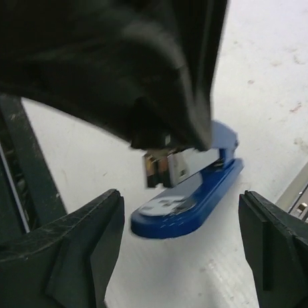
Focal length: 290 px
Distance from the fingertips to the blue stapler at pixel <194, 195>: 0.013 m.
